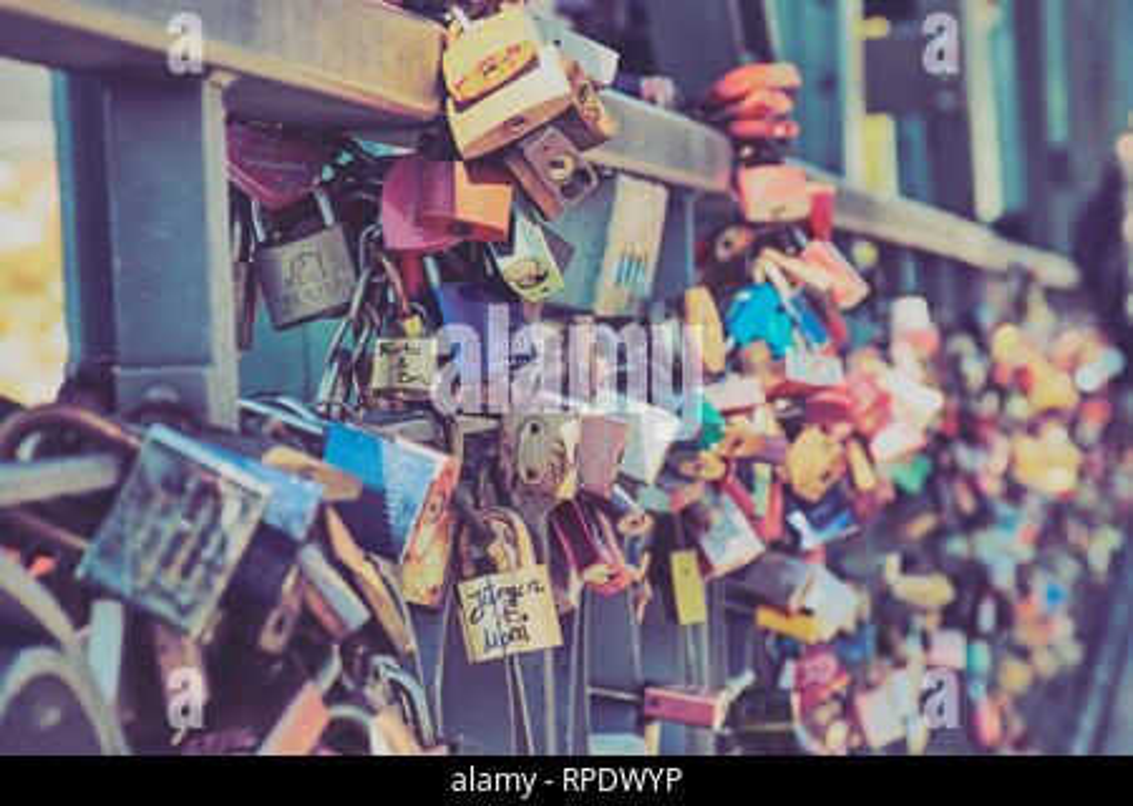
- Range to the gold padlock at pixel 512,107?
(A) 919 millimeters (B) 552 millimeters (C) 1530 millimeters (D) 2547 millimeters
- A
- What is the true 3D distance from the blue padlock at pixel 391,489 to the gold padlock at pixel 512,107?
(A) 510 millimeters (B) 861 millimeters (C) 179 millimeters (D) 303 millimeters
- C
- What's the depth to the blue padlock at pixel 391,489?
(A) 1867 millimeters (B) 176 millimeters (C) 850 millimeters (D) 387 millimeters
- C
- How far into the scene is the padlock at pixel 174,530, counting from the camera?
(A) 2229 millimeters (B) 743 millimeters (C) 429 millimeters (D) 1287 millimeters
- B
- What's the z-distance of the silver padlock at pixel 305,270 from the camera?
(A) 571 millimeters (B) 342 millimeters (C) 205 millimeters (D) 952 millimeters
- D
- Is the breadth of the blue padlock at pixel 391,489 smaller than 88 millimeters?
(A) Yes (B) No
- A
- How much jaw opening does the silver padlock at pixel 305,270 require?
(A) 65 millimeters (B) 143 millimeters (C) 44 millimeters (D) 97 millimeters
- C
